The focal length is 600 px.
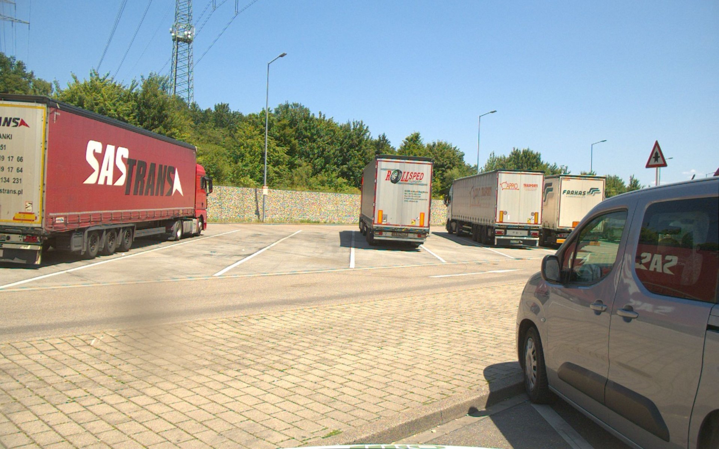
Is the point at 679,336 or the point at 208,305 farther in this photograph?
the point at 208,305

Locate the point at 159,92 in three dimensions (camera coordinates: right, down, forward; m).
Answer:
(-15.60, -9.24, 45.79)

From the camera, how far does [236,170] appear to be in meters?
50.1

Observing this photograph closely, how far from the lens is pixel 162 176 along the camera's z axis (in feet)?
76.6

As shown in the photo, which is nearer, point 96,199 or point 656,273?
point 656,273

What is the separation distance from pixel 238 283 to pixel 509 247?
22.1 metres

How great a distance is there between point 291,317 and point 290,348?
186 cm

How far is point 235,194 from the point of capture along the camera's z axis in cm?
4697

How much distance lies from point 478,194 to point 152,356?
32130 millimetres

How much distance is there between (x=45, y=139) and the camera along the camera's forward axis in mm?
14521

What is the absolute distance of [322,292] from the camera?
39.5ft

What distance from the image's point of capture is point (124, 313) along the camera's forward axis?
9.22 metres

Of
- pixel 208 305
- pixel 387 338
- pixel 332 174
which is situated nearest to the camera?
pixel 387 338

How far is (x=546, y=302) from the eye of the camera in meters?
4.98

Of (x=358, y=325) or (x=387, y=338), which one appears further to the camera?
(x=358, y=325)

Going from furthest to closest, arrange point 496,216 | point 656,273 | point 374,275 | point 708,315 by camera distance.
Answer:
1. point 496,216
2. point 374,275
3. point 656,273
4. point 708,315

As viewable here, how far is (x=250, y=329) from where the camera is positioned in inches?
294

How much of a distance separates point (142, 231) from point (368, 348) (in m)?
20.0

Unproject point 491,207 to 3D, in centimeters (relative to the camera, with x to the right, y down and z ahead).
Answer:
(688, -68, 3299)

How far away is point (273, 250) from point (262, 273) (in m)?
7.30

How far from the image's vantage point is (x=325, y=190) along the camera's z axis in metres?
56.0

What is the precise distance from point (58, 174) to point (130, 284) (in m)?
4.05

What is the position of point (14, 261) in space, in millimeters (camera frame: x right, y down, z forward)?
(-8593, 958, 14815)
